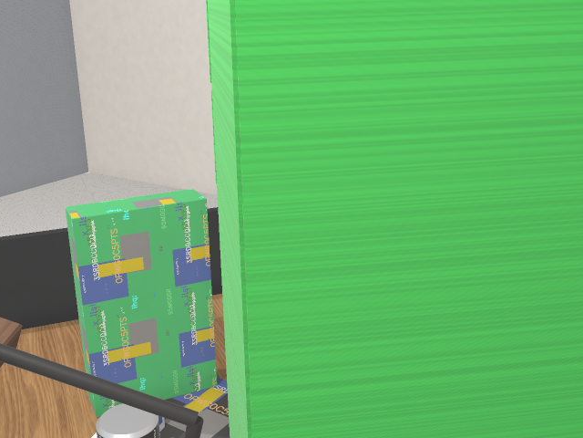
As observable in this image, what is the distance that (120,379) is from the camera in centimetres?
92.8

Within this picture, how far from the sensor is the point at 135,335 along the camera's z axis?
91.9 centimetres

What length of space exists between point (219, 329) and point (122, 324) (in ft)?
0.944

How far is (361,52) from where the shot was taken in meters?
0.487

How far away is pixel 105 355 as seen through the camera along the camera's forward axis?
908 millimetres

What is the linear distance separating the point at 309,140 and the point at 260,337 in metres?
0.161

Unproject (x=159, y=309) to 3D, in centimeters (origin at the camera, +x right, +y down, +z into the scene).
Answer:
(-18.0, 12.4, 92.5)

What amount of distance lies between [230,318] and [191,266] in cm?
24.0

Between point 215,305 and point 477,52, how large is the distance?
85.8cm

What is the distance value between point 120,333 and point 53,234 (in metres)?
0.338

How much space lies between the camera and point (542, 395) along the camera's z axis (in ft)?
1.997

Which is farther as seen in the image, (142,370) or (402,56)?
(142,370)

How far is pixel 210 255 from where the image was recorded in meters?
1.292

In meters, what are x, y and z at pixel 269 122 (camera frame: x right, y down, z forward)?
(-0.016, -0.069, 0.491)

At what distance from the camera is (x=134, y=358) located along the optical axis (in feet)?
3.046

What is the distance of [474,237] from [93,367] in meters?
0.574

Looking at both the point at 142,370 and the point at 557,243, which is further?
the point at 142,370

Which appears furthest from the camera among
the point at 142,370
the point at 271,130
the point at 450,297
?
the point at 142,370

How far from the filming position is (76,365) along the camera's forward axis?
1.061 m

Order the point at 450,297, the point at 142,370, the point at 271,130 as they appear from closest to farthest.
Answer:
the point at 271,130, the point at 450,297, the point at 142,370

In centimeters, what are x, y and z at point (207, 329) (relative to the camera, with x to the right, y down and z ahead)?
(-12.0, 15.8, 96.8)

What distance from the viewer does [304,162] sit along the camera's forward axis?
0.505 m
